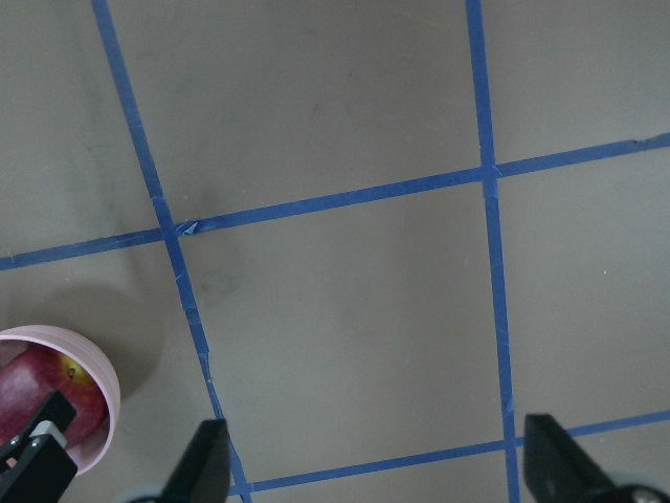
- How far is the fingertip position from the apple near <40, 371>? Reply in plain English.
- I'd put it at 10.9 inches.
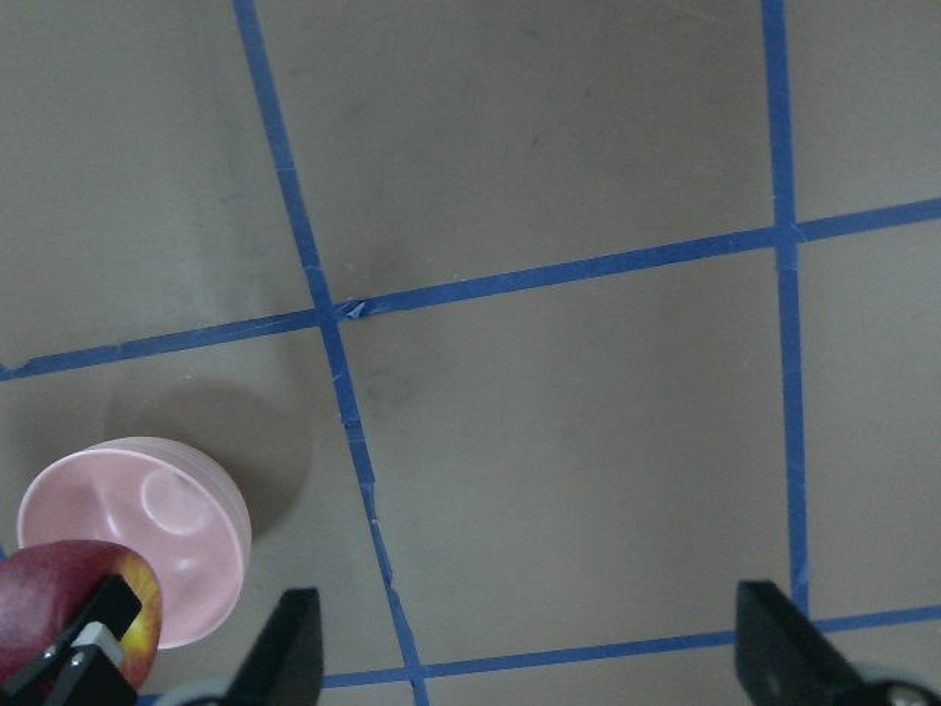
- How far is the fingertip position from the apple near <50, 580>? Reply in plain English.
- I'd put it at 9.4 inches.
